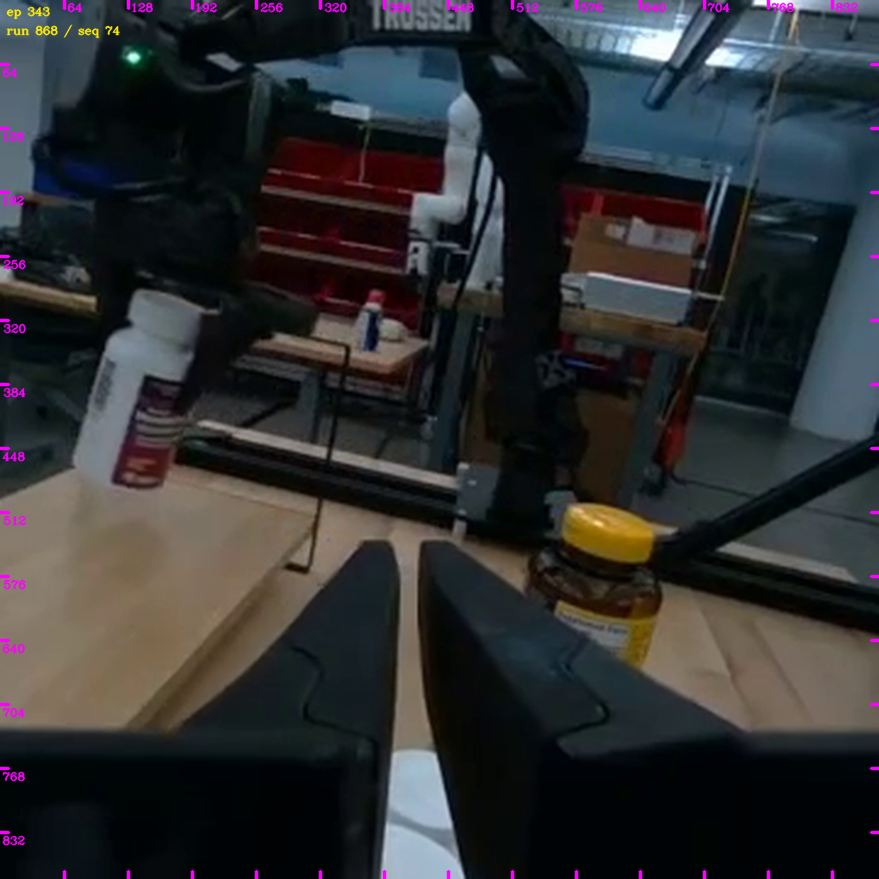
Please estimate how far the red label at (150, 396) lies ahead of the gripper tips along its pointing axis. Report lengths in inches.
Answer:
15.6 inches.
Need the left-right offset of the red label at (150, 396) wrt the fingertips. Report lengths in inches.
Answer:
Left by 5.4 inches.
